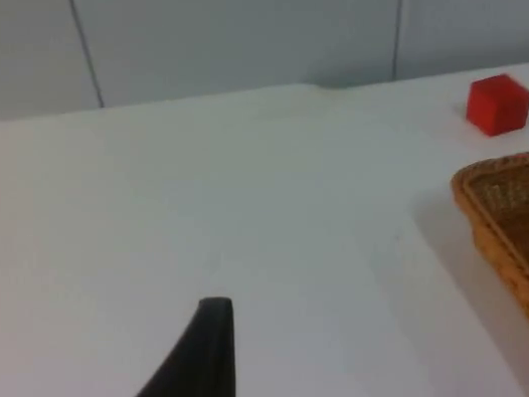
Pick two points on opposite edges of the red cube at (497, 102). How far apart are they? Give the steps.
Real size ≈ 6.5 cm
Endpoints: (491, 78), (506, 132)
Size in the image = √((506 − 491)² + (132 − 78)²) = 56 px
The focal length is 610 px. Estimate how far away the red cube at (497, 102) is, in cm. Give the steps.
Depth = focal length × real size ÷ size in the image = 610 × 6.5 ÷ 56 = 70.8 cm
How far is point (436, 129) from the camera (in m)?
0.74
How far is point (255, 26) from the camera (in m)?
0.78
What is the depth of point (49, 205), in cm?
67.3
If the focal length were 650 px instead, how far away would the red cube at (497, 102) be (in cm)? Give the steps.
Depth = focal length × real size ÷ size in the image = 650 × 6.5 ÷ 56 = 75.4 cm
